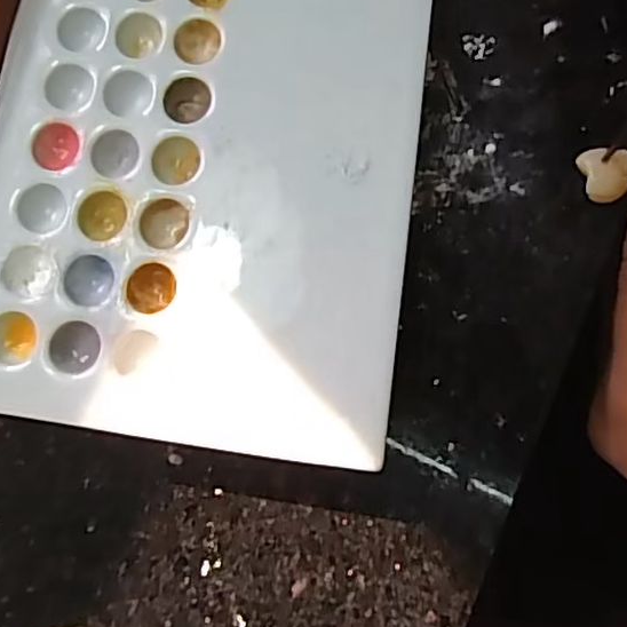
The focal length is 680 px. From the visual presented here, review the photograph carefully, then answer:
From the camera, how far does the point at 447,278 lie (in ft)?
0.487

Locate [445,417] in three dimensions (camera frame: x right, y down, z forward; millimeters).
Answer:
(28, 21, 147)

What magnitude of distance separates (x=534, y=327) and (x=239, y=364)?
63 mm

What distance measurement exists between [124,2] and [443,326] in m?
0.101

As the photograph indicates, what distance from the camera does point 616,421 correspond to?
0.153 meters

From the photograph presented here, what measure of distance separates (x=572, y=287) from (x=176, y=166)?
89 mm

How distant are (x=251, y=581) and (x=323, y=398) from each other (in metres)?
0.041

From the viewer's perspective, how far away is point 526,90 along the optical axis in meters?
0.149

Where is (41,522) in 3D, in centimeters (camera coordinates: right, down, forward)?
(-5.6, 4.2, 15.2)

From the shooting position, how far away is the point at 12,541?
0.501ft

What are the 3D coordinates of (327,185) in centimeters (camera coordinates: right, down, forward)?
(0.3, -2.7, 14.0)

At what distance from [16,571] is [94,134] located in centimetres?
9.2

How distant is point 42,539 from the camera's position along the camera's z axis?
152 millimetres

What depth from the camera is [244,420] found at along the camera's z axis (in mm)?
139

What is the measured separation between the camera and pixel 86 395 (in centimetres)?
14.2

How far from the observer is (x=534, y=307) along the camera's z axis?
14.7 cm

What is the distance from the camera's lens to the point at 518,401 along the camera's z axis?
5.77 inches
